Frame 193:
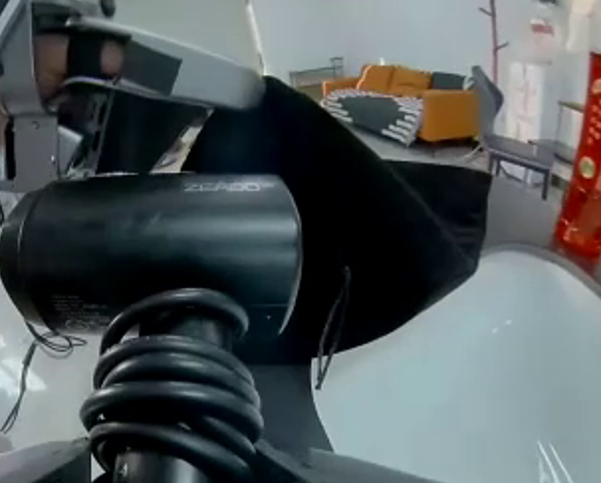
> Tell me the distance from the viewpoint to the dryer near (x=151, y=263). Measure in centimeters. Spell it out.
ten centimetres
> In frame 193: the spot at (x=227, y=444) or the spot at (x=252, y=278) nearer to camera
the spot at (x=227, y=444)
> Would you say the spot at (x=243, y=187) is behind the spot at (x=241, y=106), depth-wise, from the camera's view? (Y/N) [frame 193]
N
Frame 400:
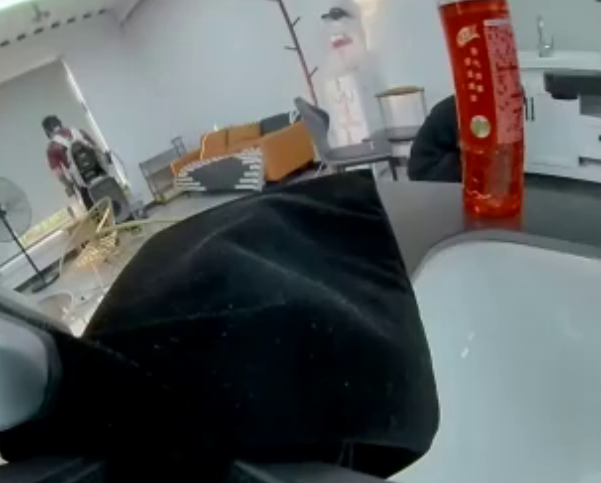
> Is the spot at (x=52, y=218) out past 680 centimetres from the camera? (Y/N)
N
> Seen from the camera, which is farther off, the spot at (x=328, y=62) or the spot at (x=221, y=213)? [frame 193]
the spot at (x=328, y=62)
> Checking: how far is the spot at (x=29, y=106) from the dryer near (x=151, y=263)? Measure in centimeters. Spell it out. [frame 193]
eleven centimetres
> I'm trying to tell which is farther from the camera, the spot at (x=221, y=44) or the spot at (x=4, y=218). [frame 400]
the spot at (x=221, y=44)
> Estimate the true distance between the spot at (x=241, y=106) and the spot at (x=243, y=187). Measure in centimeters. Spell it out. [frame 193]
seven centimetres
